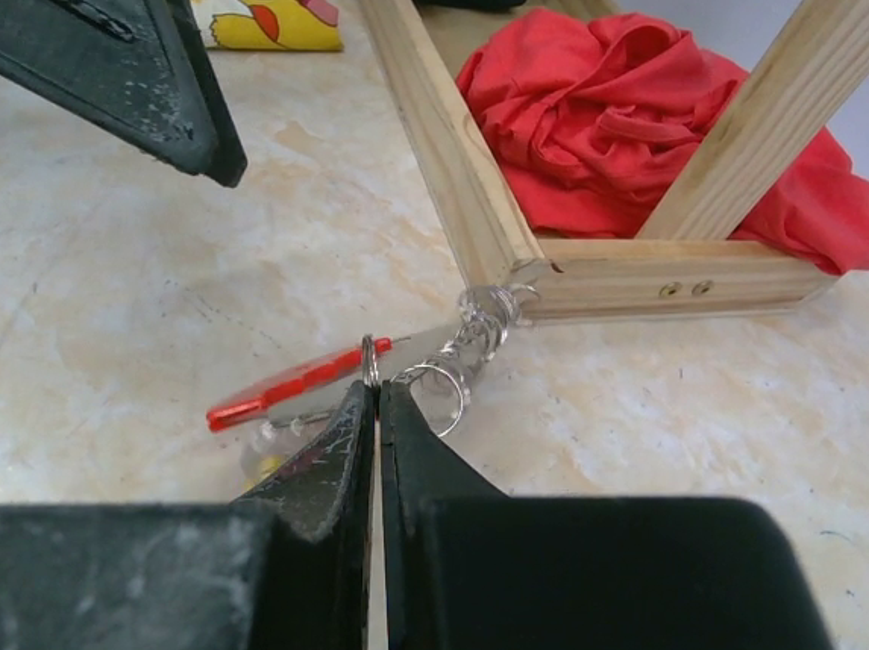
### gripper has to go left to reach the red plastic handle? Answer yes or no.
Yes.

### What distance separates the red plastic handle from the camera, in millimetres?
257 millimeters.

